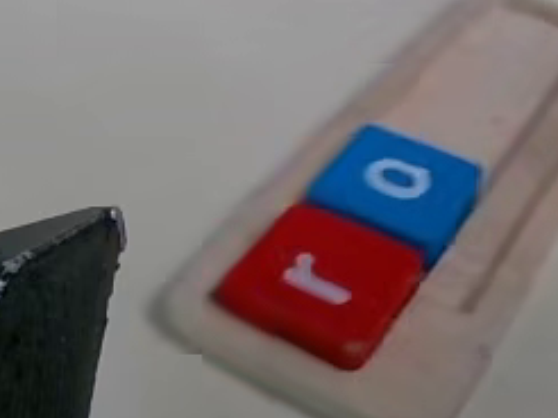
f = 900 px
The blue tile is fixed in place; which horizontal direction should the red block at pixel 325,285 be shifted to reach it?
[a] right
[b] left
a
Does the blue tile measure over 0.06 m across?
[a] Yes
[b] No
b
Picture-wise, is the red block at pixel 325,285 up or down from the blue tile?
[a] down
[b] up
a
